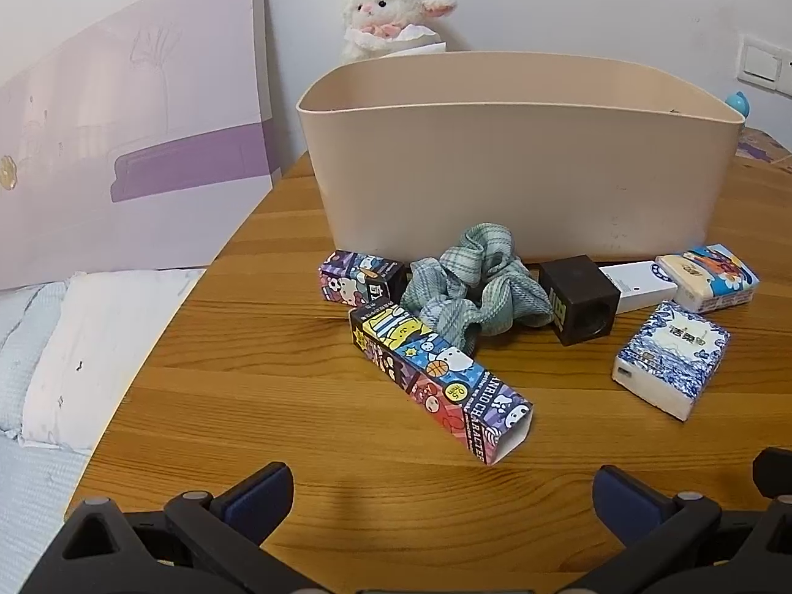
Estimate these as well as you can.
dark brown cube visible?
Yep.
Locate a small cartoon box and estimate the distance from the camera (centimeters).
(359, 275), 27.0 centimetres
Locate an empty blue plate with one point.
No empty blue plate in view.
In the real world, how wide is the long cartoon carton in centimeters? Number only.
3.4
